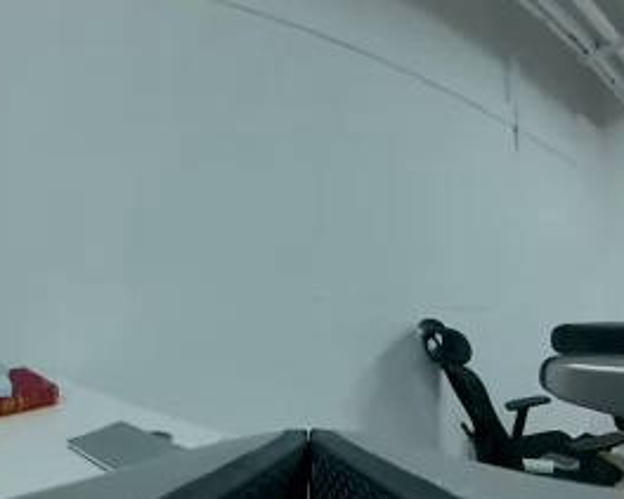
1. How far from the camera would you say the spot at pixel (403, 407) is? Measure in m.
1.532 m
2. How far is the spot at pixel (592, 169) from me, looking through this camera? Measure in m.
2.505 m
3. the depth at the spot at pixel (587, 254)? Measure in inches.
93.5 in
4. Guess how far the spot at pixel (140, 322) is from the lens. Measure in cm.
109.2 cm
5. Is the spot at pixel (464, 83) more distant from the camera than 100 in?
no
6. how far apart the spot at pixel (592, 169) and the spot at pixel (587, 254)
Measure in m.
0.753 m
